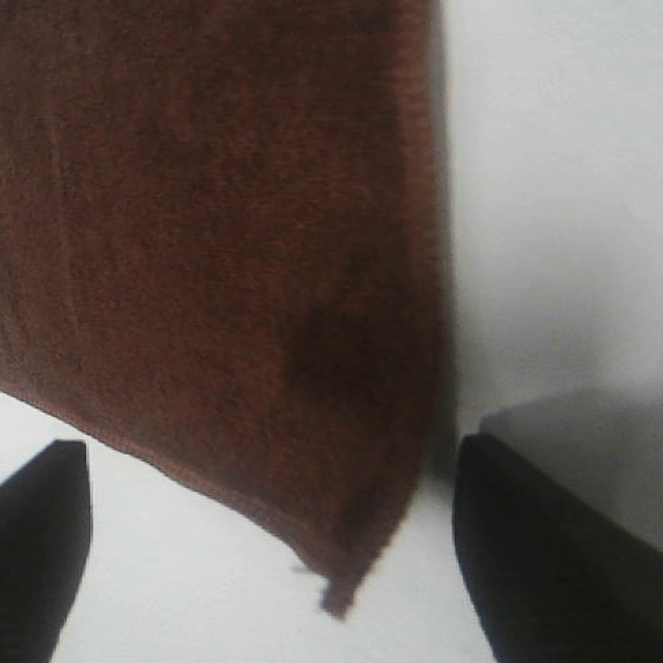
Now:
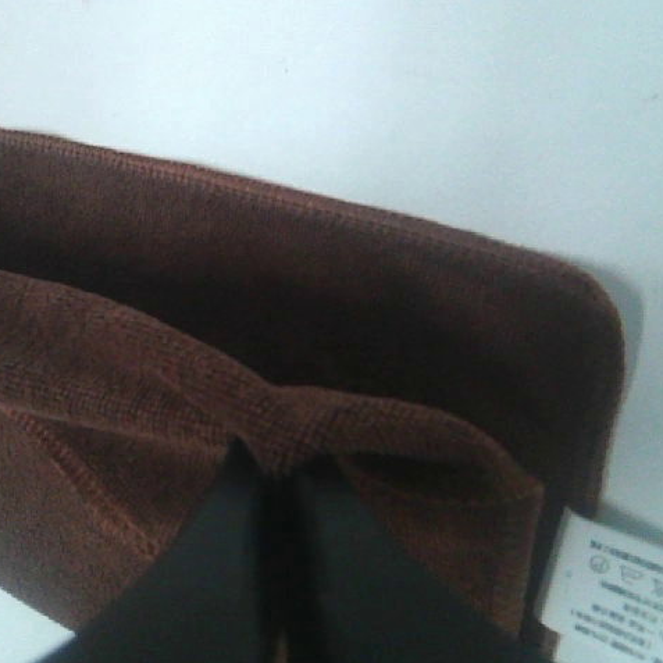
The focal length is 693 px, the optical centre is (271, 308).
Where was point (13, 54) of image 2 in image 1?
out of view
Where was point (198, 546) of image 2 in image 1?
on the gripper
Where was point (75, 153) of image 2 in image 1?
out of view
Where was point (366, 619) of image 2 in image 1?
on the gripper
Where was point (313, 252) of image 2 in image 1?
out of view
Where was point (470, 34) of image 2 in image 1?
out of view
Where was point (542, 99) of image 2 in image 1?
out of view
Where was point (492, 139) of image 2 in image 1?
out of view
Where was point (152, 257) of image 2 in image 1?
out of view
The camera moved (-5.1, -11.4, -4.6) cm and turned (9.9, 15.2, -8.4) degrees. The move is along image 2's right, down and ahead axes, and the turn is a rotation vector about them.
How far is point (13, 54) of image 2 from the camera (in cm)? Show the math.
Same point in image 1: out of view, so can't triangulate
Depth ≈ 22.3 cm
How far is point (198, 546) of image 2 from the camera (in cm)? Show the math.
Same point in image 1: it moves with the camera, so can't triangulate
Depth ≈ 8.2 cm
